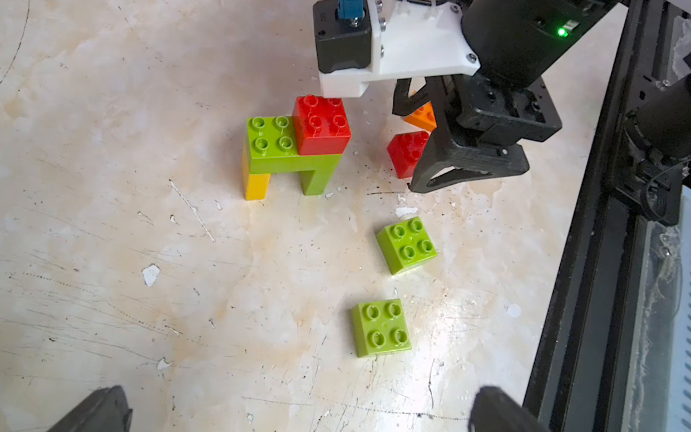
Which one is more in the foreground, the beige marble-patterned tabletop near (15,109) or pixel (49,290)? pixel (49,290)
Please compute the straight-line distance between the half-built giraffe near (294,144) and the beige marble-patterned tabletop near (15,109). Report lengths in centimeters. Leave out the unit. 22.1
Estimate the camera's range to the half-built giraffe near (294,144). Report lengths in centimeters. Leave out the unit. 24.9
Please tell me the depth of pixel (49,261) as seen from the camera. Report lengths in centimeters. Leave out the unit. 22.1
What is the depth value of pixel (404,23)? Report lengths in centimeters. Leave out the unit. 22.3
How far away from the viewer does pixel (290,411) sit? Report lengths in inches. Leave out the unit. 9.3
